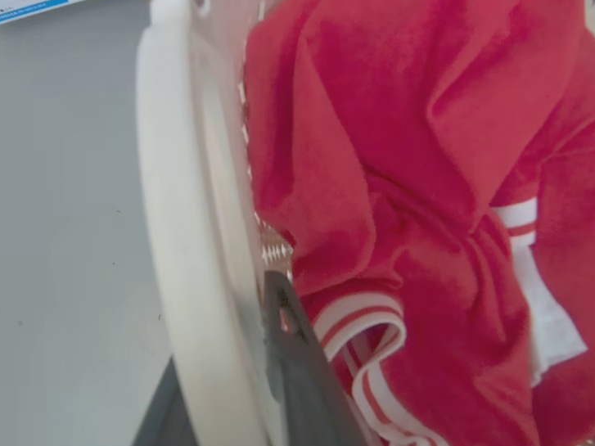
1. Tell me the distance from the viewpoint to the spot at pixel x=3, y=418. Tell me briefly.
Around 8.3 inches.
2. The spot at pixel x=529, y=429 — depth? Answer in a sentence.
The spot at pixel x=529, y=429 sits about 5.5 inches away.
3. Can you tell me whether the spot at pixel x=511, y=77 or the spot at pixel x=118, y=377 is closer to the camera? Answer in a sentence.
The spot at pixel x=511, y=77 is in front.
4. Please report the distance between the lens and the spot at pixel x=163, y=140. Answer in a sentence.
I'd say 2.3 inches.
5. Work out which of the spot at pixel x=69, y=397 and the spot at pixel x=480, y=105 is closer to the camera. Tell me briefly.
Should be the spot at pixel x=480, y=105.
